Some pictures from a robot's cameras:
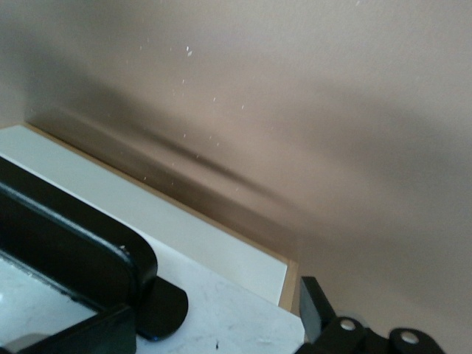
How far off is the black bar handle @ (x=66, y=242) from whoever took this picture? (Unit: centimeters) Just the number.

14.8

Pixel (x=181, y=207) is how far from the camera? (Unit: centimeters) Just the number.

28.9

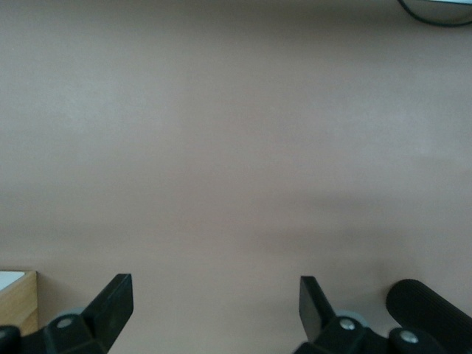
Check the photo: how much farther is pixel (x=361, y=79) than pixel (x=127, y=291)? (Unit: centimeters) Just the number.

38.0

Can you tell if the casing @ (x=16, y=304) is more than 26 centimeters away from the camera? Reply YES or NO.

YES

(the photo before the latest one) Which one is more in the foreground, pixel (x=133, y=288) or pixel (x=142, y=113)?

pixel (x=133, y=288)

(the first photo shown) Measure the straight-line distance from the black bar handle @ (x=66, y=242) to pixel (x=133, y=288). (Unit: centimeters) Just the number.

4.3

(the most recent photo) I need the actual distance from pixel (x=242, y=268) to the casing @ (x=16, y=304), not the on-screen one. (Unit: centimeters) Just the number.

40.2

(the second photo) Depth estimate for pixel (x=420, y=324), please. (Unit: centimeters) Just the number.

50.3

